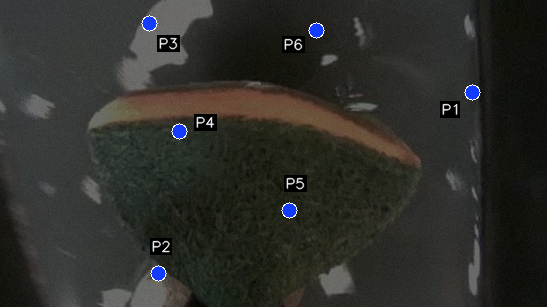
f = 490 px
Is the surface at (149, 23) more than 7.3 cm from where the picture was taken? yes
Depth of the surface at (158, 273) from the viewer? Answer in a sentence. That's 19.0 cm.
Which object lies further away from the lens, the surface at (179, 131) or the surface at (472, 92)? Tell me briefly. Farther: the surface at (472, 92)
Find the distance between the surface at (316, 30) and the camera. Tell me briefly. Maybe 16.2 cm.
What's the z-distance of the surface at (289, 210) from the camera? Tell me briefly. Estimated at 8.1 cm.
